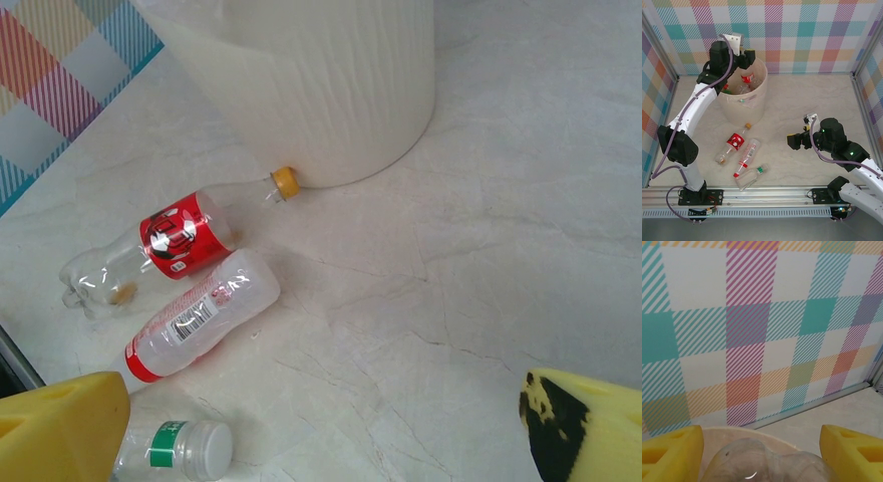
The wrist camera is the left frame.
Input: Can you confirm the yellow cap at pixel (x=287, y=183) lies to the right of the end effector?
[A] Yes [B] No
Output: B
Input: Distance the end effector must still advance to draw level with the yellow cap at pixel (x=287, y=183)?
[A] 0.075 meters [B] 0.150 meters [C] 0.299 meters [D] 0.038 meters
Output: C
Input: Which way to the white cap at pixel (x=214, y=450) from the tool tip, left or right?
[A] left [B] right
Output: A
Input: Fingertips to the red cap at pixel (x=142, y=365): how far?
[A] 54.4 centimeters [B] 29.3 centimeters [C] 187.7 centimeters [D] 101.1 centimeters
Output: B
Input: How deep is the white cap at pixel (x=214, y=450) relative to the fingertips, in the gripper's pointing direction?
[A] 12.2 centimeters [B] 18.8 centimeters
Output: A
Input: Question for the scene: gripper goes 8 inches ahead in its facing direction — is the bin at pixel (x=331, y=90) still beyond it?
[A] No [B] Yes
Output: B
